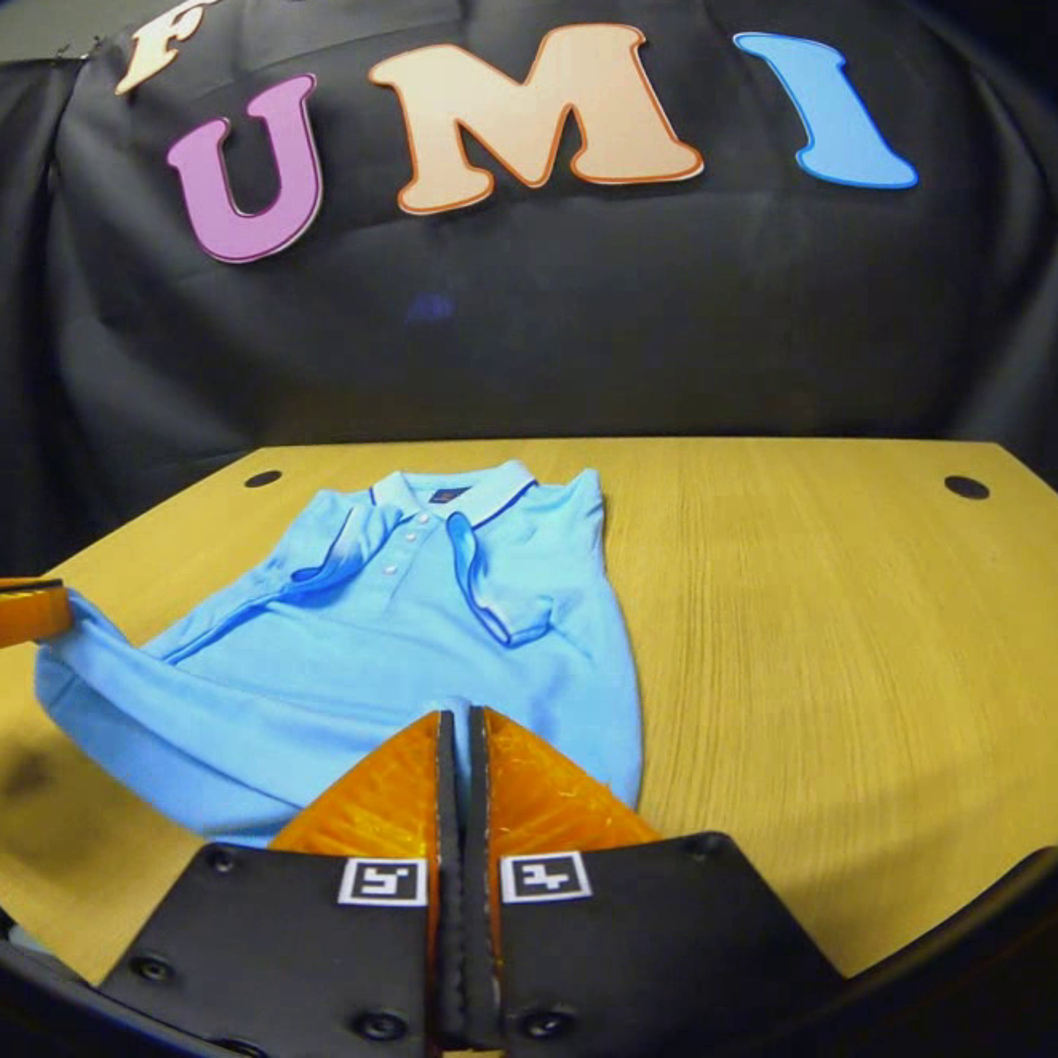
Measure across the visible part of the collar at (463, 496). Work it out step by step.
Actual size ≈ 15.1 cm
Edge pixels: (375, 505), (526, 490)
Apparent size = √((526 − 375)² + (505 − 490)²) = 152 px
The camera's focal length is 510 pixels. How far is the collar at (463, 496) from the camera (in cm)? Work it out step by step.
Depth = focal length × actual size / apparent size = 510 × 15.1 / 152 = 50.7 cm
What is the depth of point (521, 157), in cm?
46.0
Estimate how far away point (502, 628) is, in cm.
30.2
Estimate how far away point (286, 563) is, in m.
0.425
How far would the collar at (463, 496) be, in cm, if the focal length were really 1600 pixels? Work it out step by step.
Depth = focal length × actual size / apparent size = 1600 × 15.1 / 152 = 158.9 cm
